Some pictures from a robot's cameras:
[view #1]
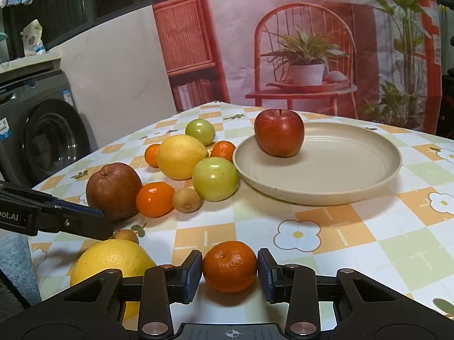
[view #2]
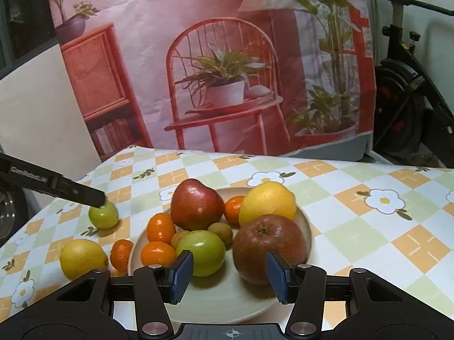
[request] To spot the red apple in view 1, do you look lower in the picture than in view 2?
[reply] No
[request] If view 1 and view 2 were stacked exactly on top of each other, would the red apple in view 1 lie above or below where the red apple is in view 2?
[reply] Above
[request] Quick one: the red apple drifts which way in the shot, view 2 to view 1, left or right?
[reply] Right
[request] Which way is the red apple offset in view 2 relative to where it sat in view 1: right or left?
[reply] Left
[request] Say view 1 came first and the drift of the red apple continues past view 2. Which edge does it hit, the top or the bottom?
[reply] The bottom
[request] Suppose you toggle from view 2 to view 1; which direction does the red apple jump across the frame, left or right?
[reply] Right
